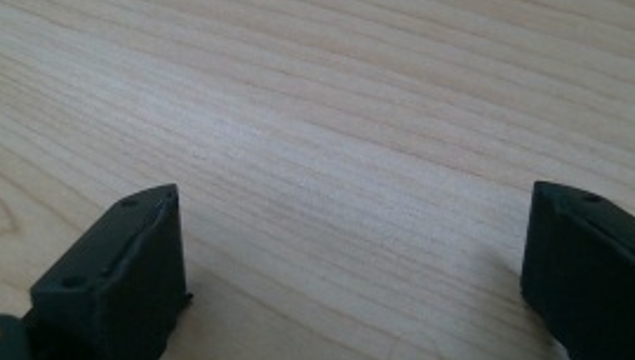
<question>Need to know the nearer one: the point at x=121, y=356 or the point at x=198, y=257.</question>
<answer>point at x=121, y=356</answer>
<question>Need to know the nearer one: the point at x=480, y=354 or the point at x=429, y=48.</question>
<answer>point at x=480, y=354</answer>
<question>Need to know the nearer one: the point at x=455, y=347 or the point at x=586, y=281.</question>
<answer>point at x=586, y=281</answer>
<question>Estimate depth: the point at x=271, y=227. Measure in m.</question>
<answer>0.114</answer>
<question>Please give distance of the point at x=480, y=354 from the point at x=198, y=257. Measure in m.</question>
<answer>0.061</answer>
<question>Using depth, how far is the point at x=429, y=48 from the point at x=586, y=281, in m?</question>
<answer>0.084</answer>
